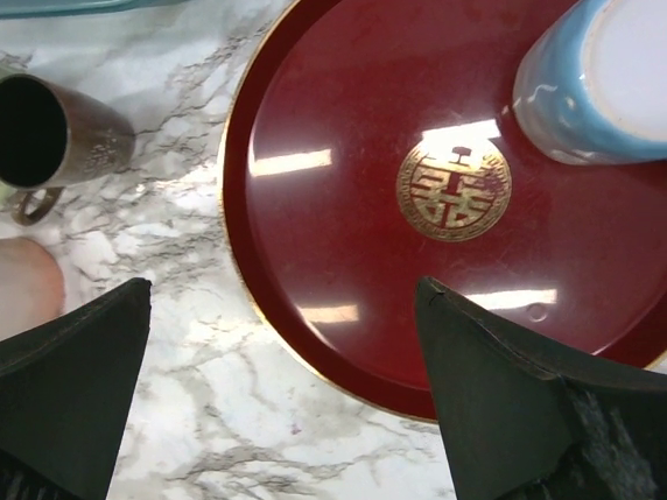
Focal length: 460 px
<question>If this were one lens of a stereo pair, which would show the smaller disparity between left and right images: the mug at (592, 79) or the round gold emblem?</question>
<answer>The round gold emblem.</answer>
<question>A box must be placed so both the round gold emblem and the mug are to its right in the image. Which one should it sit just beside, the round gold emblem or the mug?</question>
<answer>The round gold emblem.</answer>
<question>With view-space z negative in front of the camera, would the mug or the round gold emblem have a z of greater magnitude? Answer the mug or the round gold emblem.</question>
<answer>The round gold emblem.</answer>
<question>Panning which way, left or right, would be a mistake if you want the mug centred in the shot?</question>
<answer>Left.</answer>
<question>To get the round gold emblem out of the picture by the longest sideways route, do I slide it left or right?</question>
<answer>Left.</answer>
